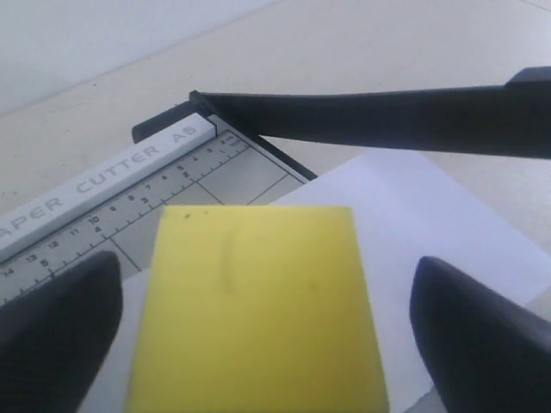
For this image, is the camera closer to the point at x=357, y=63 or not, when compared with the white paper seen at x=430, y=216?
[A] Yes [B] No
[B]
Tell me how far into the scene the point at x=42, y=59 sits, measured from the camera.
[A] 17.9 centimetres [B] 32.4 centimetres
[B]
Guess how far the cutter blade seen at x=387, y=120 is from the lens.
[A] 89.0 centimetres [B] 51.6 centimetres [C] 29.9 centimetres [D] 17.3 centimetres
[D]
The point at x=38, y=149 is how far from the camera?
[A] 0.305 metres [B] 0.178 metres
[A]
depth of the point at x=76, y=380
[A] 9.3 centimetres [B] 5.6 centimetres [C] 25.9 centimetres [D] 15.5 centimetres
[A]
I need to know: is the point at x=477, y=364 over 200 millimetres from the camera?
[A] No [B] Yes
[A]
